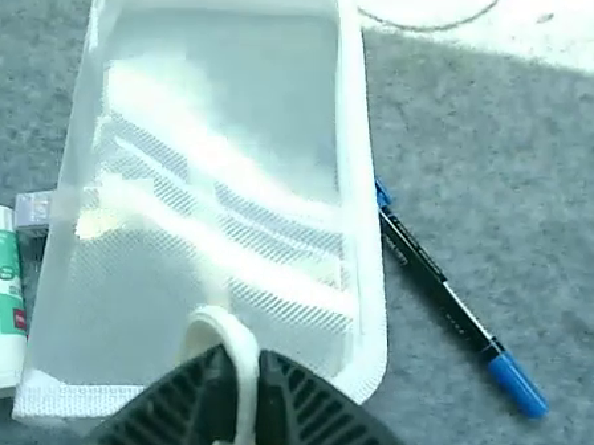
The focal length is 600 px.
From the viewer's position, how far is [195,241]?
0.243m

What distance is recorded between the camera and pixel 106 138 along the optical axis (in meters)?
0.276

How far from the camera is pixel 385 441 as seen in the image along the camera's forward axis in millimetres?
96

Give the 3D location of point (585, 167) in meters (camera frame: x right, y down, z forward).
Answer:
(0.125, -0.024, 0.263)

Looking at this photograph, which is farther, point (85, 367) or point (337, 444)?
point (85, 367)

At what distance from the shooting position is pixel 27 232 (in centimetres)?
25.8

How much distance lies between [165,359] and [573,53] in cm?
23.1

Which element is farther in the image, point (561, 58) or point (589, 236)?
point (561, 58)

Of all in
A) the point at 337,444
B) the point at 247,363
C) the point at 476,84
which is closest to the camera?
the point at 337,444

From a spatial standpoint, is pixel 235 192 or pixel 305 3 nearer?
pixel 235 192

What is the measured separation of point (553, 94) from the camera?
0.279m

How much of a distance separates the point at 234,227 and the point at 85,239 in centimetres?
6.7

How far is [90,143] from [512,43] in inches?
8.02

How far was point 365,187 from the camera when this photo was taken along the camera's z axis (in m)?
0.240

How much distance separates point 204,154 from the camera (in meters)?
0.263

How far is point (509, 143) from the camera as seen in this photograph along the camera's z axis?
0.886 feet

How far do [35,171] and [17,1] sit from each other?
105 mm

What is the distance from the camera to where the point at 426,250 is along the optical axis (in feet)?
0.829

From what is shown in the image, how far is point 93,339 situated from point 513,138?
20.1 centimetres

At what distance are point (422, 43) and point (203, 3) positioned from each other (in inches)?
4.31

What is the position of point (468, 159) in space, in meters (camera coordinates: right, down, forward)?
(0.076, -0.028, 0.268)

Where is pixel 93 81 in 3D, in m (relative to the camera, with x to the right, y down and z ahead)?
(-0.098, -0.068, 0.291)

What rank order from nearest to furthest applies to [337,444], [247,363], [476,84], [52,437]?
[337,444] < [247,363] < [52,437] < [476,84]
